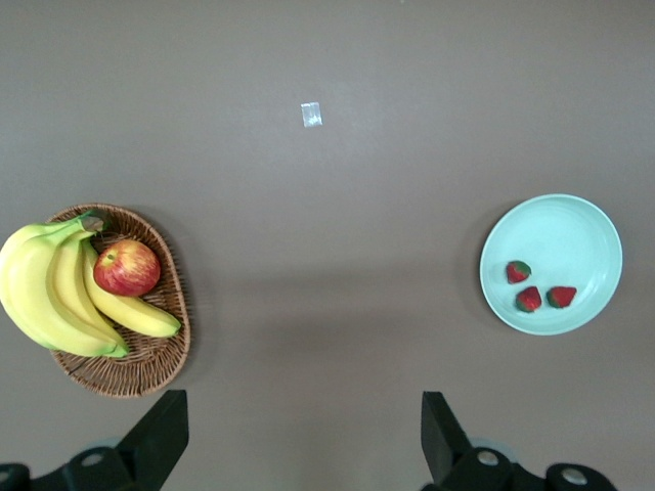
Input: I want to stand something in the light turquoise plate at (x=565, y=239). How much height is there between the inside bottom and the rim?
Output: Approximately 0.8 inches
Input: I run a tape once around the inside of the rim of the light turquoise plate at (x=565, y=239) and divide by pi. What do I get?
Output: Approximately 7.4 inches
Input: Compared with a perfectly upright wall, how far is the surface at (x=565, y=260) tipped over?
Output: Approximately 89°
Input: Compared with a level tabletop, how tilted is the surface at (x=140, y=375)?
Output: Approximately 31°
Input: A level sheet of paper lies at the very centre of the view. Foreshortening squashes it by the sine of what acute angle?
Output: Approximately 81°
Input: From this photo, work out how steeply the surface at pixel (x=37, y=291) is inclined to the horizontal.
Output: Approximately 51°
